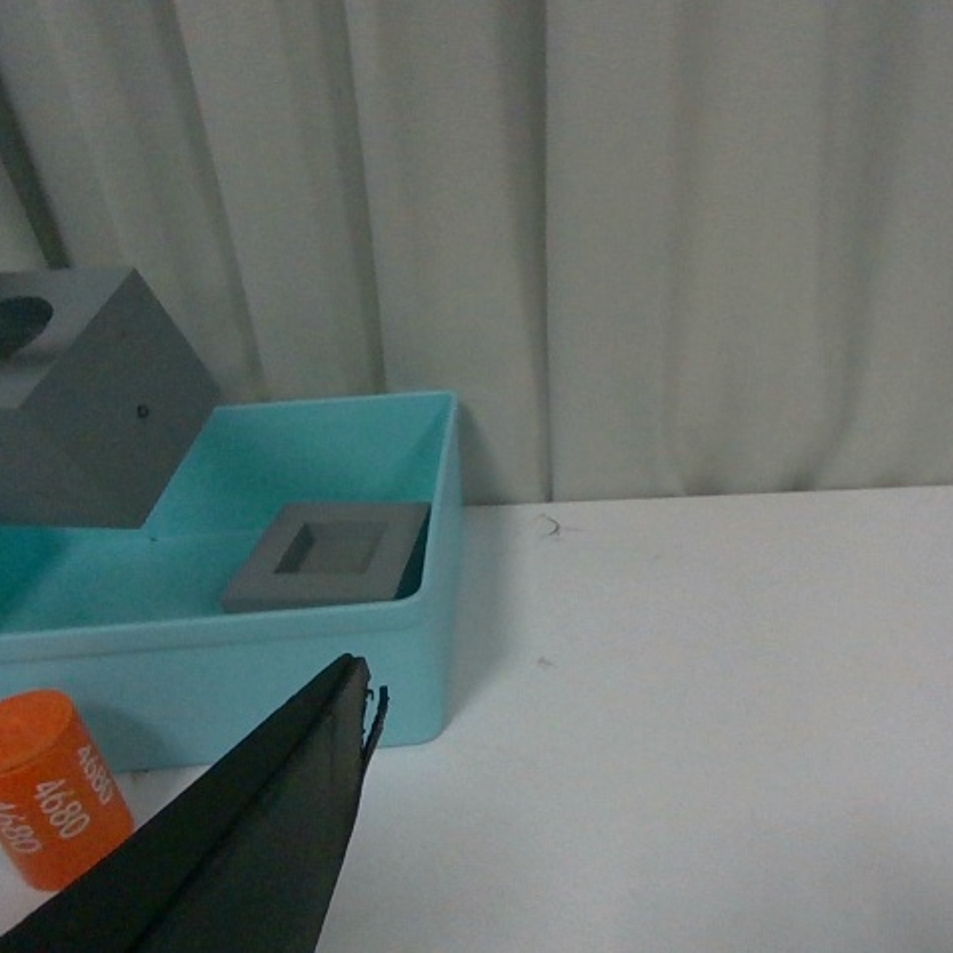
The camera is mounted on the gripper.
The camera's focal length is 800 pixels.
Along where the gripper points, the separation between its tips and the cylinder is 14.0 cm.
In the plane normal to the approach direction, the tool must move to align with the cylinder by 23.6 cm to the left and 19.1 cm down.
